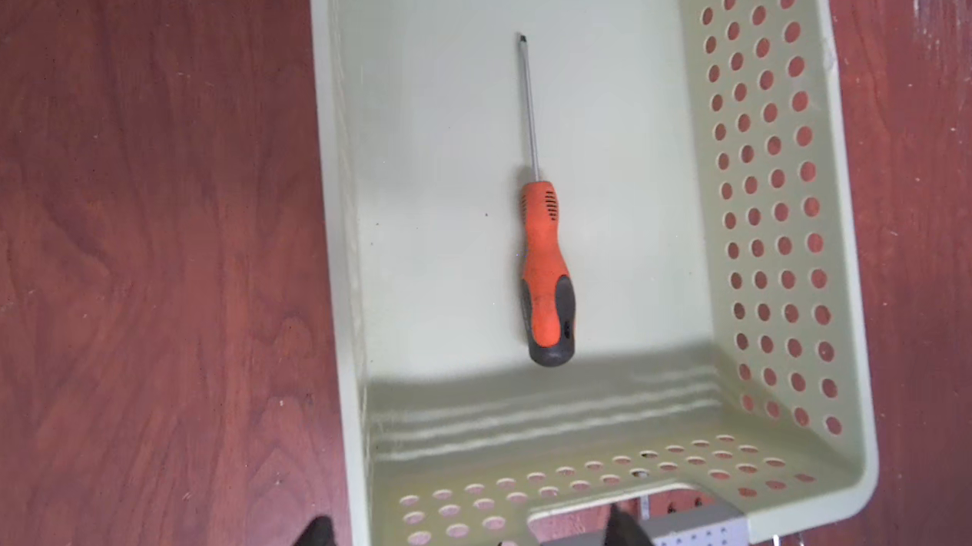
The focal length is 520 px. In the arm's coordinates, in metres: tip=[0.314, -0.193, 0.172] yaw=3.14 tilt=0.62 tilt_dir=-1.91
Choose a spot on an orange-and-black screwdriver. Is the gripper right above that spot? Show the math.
Orange-and-black screwdriver: at (545, 276)
Going straight down, the gripper lands at: (394, 392)
Offset right in the image ≈ 0.069 m
Offset up in the image ≈ 0.051 m
Image right, in the arm's axes = (cos(yaw), sin(yaw)) = (cos(3.14), sin(3.14)) = (-1.000, 0.002)
Image up, in the arm's axes = (-sin(yaw), cos(yaw)) = (-0.002, -1.000)
Move = offset right × image right + offset up × image up = 0.069 × (-1.000, 0.002) + 0.051 × (-0.002, -1.000) = (-0.069, -0.051) m
New position = tip + move = (0.314, -0.193) + (-0.069, -0.051) = (0.245, -0.244) m
Distance to move = √((-0.069)² + (-0.051)²) = 0.086 m
Lined up (within 0.02 m)? 0.086 ≥ 0.02, so no
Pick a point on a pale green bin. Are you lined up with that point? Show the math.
Pale green bin: at (764, 123)
Going straight down, the gripper lands at: (394, 392)
Offset right in the image ≈ 0.175 m
Offset up in the image ≈ 0.121 m
Image right, in the arm's axes = (cos(yaw), sin(yaw)) = (cos(3.14), sin(3.14)) = (-1.000, 0.002)
Image up, in the arm's axes = (-sin(yaw), cos(yaw)) = (-0.002, -1.000)
Move = offset right × image right + offset up × image up = 0.175 × (-1.000, 0.002) + 0.121 × (-0.002, -1.000) = (-0.175, -0.121) m
New position = tip + move = (0.314, -0.193) + (-0.175, -0.121) = (0.139, -0.314) m
Distance to move = √((-0.175)² + (-0.121)²) = 0.213 m
Lined up (within 0.02 m)? 0.213 ≥ 0.02, so no
